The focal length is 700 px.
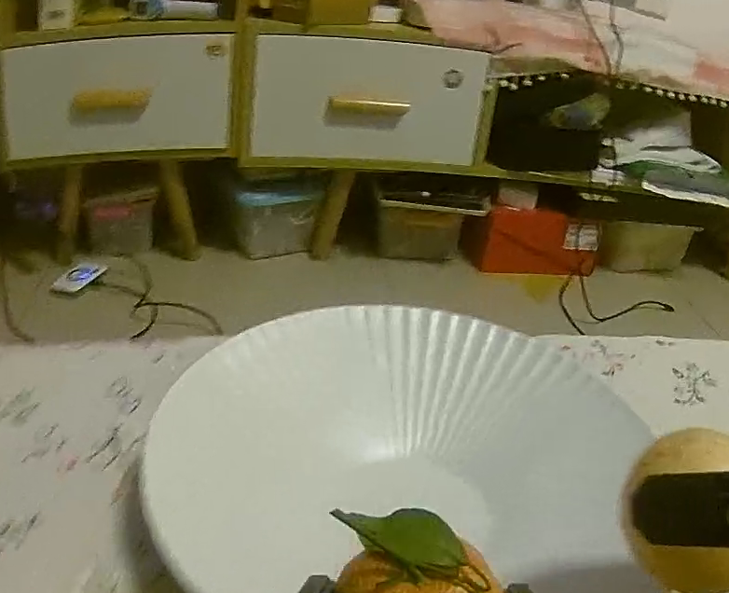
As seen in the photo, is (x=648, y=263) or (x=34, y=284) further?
(x=648, y=263)

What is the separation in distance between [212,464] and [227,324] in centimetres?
77.8

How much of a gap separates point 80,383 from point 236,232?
0.895 meters

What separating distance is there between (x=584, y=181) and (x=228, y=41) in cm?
63.5

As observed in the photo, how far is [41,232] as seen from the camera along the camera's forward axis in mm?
1168

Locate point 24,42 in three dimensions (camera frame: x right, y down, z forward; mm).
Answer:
(-517, -411, 927)

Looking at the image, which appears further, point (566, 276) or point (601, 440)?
point (566, 276)

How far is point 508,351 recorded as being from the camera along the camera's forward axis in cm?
33.8

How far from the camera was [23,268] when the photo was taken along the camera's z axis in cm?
113.1

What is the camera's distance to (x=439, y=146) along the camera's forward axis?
1.125m

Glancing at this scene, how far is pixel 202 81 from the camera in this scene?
1015mm

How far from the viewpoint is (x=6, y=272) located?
1.116 meters

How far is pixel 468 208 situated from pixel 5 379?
933 mm

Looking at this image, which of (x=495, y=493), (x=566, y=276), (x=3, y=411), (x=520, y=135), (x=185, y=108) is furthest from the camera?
(x=566, y=276)

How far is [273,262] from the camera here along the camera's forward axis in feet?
3.941

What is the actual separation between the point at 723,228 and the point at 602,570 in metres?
1.303

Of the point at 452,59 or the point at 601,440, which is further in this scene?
the point at 452,59

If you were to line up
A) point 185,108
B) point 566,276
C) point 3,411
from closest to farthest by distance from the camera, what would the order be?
point 3,411
point 185,108
point 566,276

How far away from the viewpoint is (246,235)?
1191 millimetres

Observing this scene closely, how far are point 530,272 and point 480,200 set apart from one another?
174 mm

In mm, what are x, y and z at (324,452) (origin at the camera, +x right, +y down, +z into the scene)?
(-18, 68, 299)

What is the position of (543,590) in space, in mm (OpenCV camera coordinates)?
(66, 107, 232)

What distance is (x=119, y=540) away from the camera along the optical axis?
9.88 inches
